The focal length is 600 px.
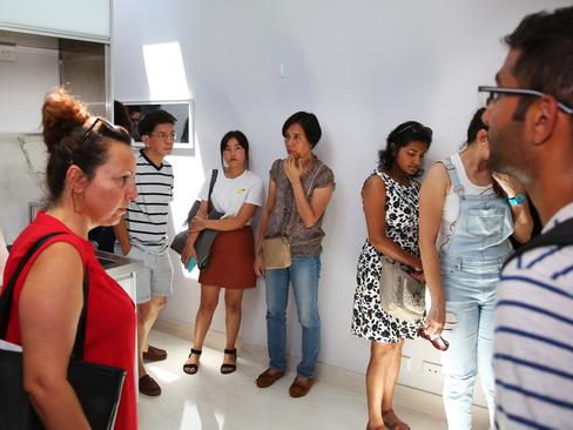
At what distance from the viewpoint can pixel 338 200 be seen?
352cm

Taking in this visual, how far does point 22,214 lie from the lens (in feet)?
9.80

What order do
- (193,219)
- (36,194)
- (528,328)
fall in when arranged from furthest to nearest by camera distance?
(193,219) > (36,194) > (528,328)

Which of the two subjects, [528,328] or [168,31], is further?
[168,31]

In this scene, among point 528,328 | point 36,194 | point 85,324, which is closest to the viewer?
point 528,328

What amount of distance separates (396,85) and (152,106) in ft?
6.22

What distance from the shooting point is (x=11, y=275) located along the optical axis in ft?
3.77

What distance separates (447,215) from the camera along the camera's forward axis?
95.8 inches

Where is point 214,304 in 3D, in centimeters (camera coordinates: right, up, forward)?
(-47, -58, 385)

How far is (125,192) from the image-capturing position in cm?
132

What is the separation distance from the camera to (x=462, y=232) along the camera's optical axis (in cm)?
243

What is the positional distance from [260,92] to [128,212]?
112 cm

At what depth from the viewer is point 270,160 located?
12.3ft

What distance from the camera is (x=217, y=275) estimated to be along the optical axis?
372 centimetres

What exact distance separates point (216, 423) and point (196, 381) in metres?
0.56

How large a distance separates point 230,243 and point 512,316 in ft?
9.97

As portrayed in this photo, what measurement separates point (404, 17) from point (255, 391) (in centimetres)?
226

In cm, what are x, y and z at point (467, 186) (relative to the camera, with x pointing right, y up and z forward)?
(70, 11, 238)

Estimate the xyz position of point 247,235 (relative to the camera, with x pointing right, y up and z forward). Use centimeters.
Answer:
(-24, -13, 370)

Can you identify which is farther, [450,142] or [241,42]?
[241,42]

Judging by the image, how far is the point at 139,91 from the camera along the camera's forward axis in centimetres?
443

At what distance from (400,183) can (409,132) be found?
0.25 metres

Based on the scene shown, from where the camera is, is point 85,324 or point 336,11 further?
point 336,11
